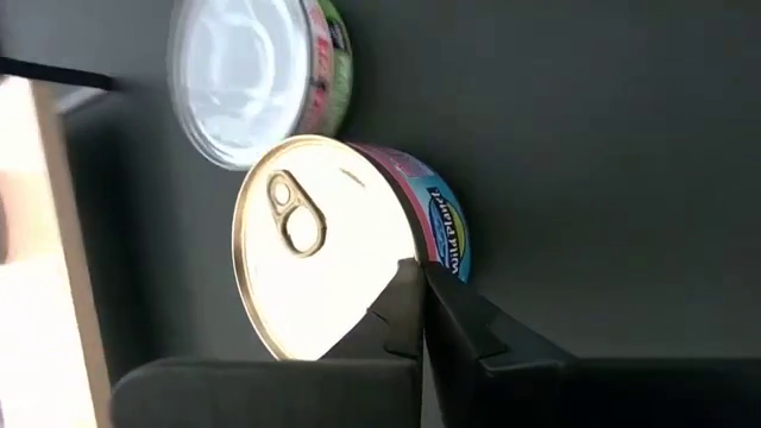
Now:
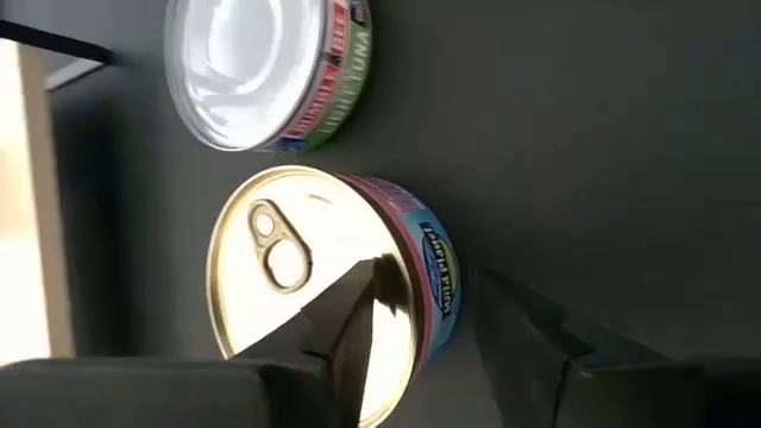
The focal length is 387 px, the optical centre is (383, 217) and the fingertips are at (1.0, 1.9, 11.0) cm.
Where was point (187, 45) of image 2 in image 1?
[189, 73]
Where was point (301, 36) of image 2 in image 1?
[291, 67]
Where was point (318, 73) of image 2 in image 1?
[309, 97]
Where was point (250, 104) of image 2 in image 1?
[251, 124]
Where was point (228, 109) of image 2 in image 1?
[231, 128]
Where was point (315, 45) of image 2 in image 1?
[305, 74]
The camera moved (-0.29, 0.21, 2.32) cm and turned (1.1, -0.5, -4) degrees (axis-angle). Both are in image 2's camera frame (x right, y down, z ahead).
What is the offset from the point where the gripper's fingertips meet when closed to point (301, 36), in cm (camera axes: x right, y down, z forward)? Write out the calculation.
Match in image 1: (291, 67)
Lens distortion: small
With the camera's turn undone = (291, 67) rotated by (-1.1, 0.5, 4) degrees = (306, 70)
Parallax in y = 70 - 36 = 34 px
Pixels from centre = 70 - 217 = -147 px
Depth = (focal length · move down - pixels from centre · move ahead) / parallax = (387 · 0.21 - (-147) · 2.32) / 34 = (81.27 - (-341.04)) / 34 = 422.31 / 34 = 12.4 cm
Right of the camera = (x - centre x) · depth / focal length = (301 - 383) · 12.4 / 387 = -2.6 cm
Down from the camera = (y - centre y) · depth / focal length = (36 - 217) · 12.4 / 387 = -5.8 cm
From the fingertips = (right, down, depth) - fingertips = (-2.6, -5.8, 12.4) - (1.0, 1.9, 11.0) = (-3.6, -7.7, 1.4) cm
Between the fingers? no
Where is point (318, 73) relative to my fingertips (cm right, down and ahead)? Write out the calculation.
Match in image 1: (309, 97)
Lens distortion: small
With the camera's turn undone = (309, 97) rotated by (-1.1, 0.5, 4) degrees = (321, 101)
Parallax in y = 101 - 73 = 28 px
Pixels from centre = 101 - 217 = -116 px
Depth = (focal length · move down - pixels from centre · move ahead) / parallax = (387 · 0.21 - (-116) · 2.32) / 28 = (81.27 - (-269.12)) / 28 = 350.39 / 28 = 12.5 cm
Right of the camera = (x - centre x) · depth / focal length = (318 - 383) · 12.5 / 387 = -2.1 cm
Down from the camera = (y - centre y) · depth / focal length = (73 - 217) · 12.5 / 387 = -4.7 cm
From the fingertips = (right, down, depth) - fingertips = (-2.1, -4.7, 12.5) - (1.0, 1.9, 11.0) = (-3.1, -6.6, 1.5) cm
Between the fingers? no
